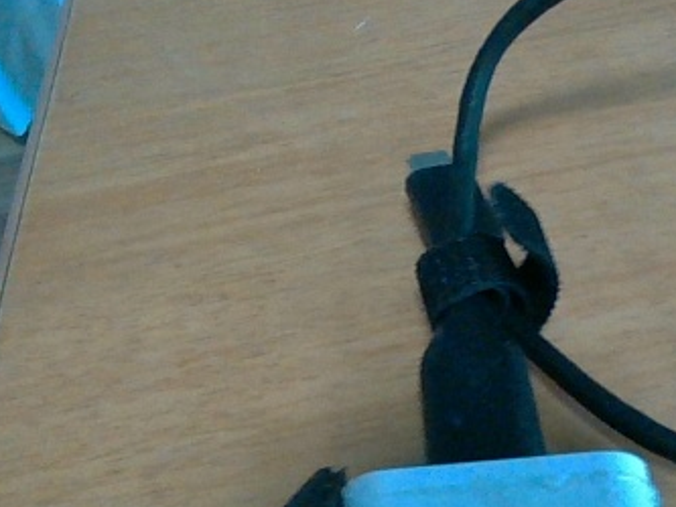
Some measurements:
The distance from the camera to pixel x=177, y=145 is 19.4 centimetres.
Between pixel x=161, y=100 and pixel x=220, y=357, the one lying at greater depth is pixel x=161, y=100.
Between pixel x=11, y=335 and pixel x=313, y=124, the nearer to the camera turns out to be pixel x=11, y=335.
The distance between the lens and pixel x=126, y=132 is 20.2 centimetres.
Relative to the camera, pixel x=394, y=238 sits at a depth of 15.7 centimetres.
